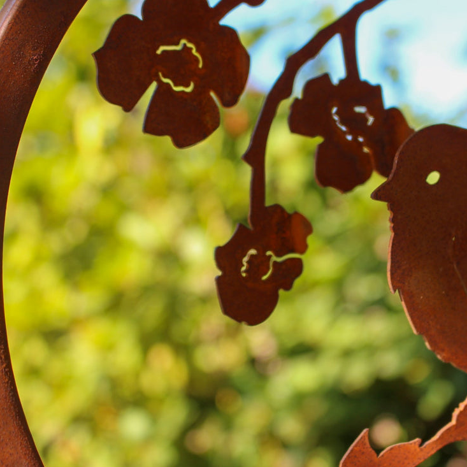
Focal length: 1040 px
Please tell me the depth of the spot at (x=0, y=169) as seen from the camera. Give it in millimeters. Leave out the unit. 274
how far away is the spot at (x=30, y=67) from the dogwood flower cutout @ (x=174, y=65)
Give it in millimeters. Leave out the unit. 58
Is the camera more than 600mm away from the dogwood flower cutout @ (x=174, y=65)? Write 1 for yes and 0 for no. 0
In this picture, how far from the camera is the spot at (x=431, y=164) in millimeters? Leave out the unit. 327
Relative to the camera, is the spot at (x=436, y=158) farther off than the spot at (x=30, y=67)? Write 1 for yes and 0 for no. 1
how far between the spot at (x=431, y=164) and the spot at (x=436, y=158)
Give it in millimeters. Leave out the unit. 3
